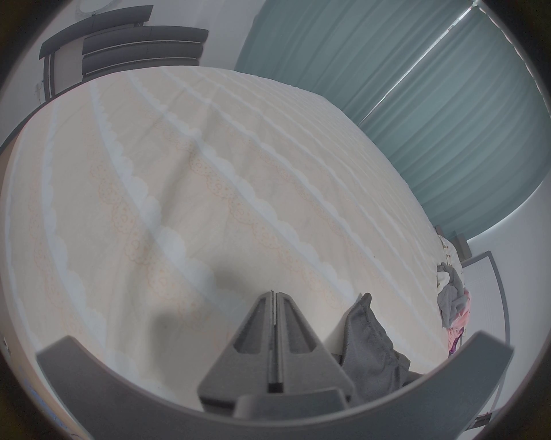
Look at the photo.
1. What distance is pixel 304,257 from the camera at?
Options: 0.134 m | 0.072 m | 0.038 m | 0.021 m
0.134 m
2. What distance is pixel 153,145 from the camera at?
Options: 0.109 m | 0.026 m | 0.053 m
0.109 m
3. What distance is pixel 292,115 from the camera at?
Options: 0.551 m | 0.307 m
0.307 m
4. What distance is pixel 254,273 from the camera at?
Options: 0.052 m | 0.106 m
0.106 m
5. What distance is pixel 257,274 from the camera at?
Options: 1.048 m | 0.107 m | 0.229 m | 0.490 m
0.107 m
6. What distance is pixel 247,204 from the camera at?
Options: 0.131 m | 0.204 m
0.131 m
